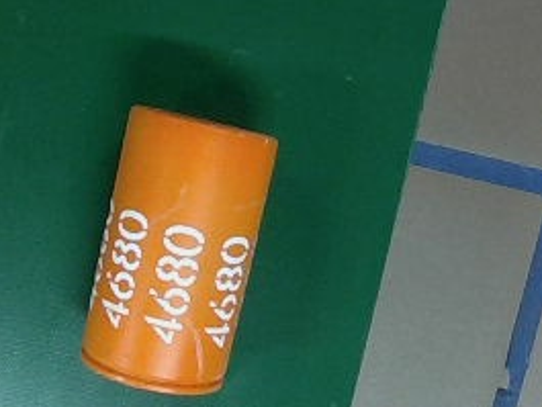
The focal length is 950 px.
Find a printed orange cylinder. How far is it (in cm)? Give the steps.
Location: (193, 181)
Opposite edges: (146, 389), (205, 122)
Span in the image = sqrt((205 - 146)**2 + (389 - 122)**2) = 273 px
Real span ~ 8.0 cm
Distance = focal length * real span / span in the image = 950 * 8.0 / 273 = 27.8 cm
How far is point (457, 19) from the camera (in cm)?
37.8
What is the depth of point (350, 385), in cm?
32.1
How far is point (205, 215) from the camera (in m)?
0.271
